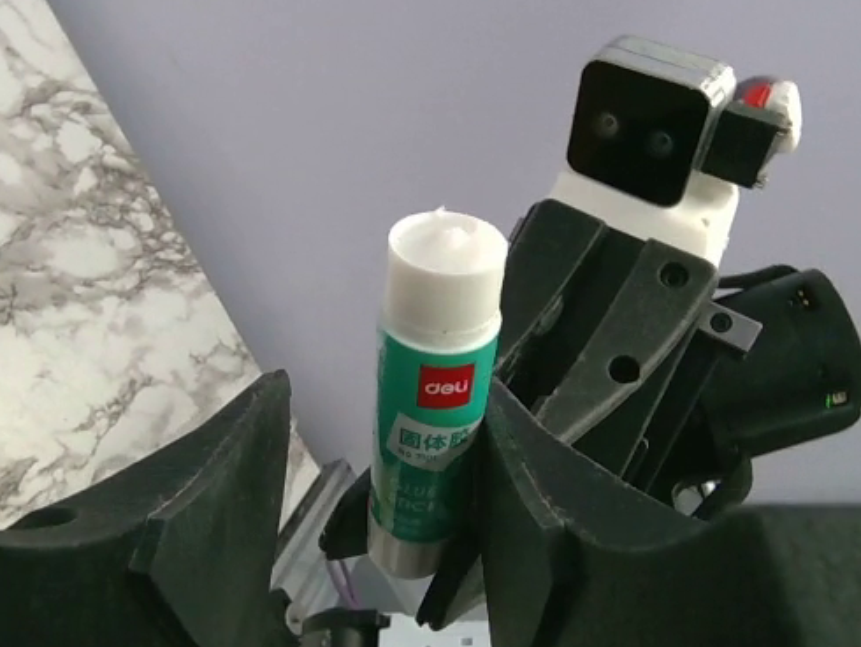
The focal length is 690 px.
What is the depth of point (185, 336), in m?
0.69
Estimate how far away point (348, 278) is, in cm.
75.8
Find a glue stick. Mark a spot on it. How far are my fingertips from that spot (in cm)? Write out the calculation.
Where the fingertips would meet: pixel (378, 389), depth ≈ 14.9 cm
Glue stick: pixel (441, 310), depth ≈ 10.1 cm
Forward = object depth − fingertip depth = 10.1 − 14.9 = -4.8 cm
Right of the fingertips ≈ 1.1 cm
Down from the fingertips ≈ -1.8 cm
Distance = √(forward² + right² + down²) = √((-4.8)² + 1.1² + (-1.8)²) = 5.2 cm
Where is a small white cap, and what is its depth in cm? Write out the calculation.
Position in the image: (445, 254)
Opposite edges: (435, 341), (452, 212)
Apparent size = √((452 − 435)² + (341 − 212)²) = 130 px
Actual size ≈ 2.0 cm
Depth = focal length × actual size ÷ apparent size = 690 × 2.0 ÷ 130 = 10.6 cm
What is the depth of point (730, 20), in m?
0.58
